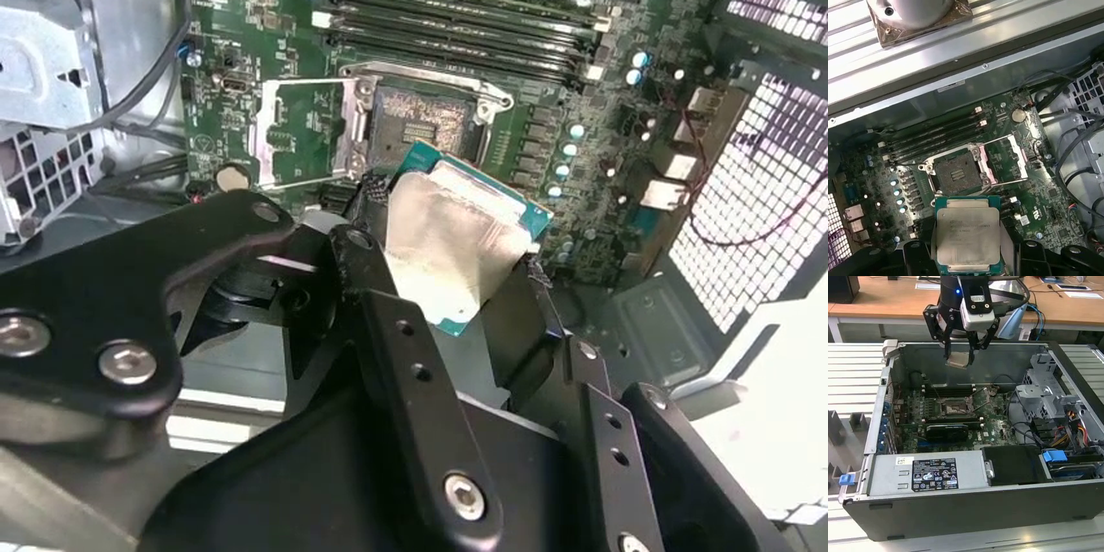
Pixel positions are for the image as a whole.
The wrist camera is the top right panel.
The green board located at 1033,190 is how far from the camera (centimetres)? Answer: The green board located at 1033,190 sits about 33.6 centimetres away.
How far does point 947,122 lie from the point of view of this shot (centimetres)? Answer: It's about 33.9 centimetres away.
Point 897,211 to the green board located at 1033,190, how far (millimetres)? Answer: That's roughly 201 millimetres.
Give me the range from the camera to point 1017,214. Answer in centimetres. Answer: Its depth is about 31.6 centimetres.
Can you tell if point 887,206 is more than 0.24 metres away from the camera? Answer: yes
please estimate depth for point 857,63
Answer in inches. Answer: Close to 14.5 inches.
